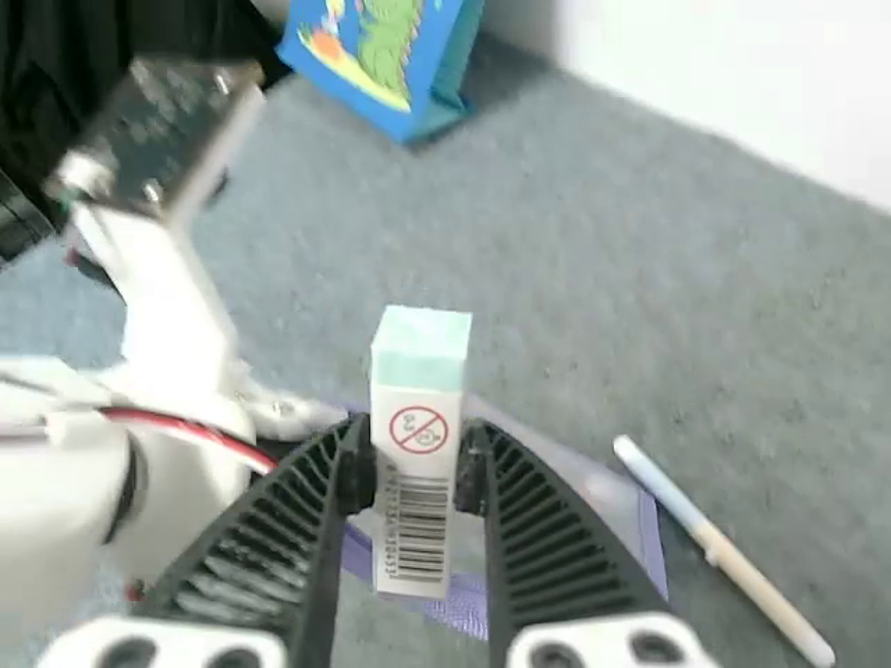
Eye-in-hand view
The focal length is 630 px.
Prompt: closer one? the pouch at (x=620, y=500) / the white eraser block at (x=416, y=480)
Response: The white eraser block is closer.

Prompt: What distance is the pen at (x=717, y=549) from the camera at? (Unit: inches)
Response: 12.9 inches.

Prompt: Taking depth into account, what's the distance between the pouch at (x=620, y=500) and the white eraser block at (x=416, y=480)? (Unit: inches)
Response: About 9.9 inches apart.

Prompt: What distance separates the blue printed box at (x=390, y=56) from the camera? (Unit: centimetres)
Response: It's about 54.7 centimetres away.

